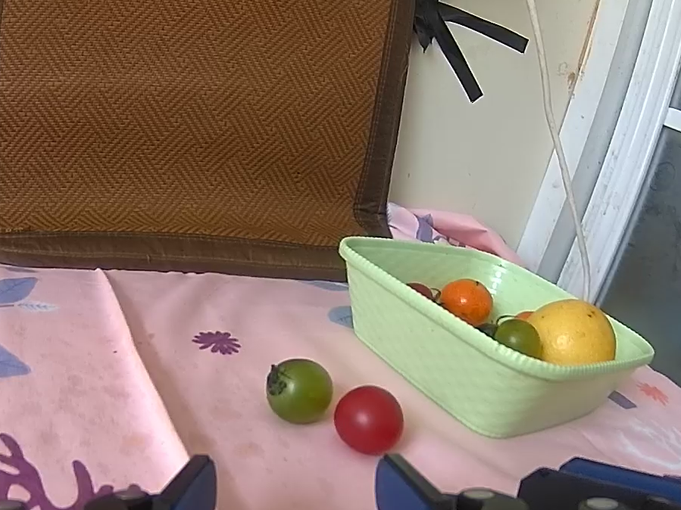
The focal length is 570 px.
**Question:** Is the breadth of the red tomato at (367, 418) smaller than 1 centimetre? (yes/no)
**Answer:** No.

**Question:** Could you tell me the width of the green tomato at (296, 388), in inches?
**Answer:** Approximately 1.1 inches.

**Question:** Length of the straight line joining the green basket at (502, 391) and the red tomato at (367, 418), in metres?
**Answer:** Approximately 0.073 metres.

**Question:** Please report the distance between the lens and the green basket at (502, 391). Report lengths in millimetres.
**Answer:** Approximately 257 millimetres.

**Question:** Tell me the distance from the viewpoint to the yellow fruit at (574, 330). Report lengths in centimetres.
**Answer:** Approximately 29.6 centimetres.

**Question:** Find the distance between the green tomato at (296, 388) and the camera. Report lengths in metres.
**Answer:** Approximately 0.238 metres.

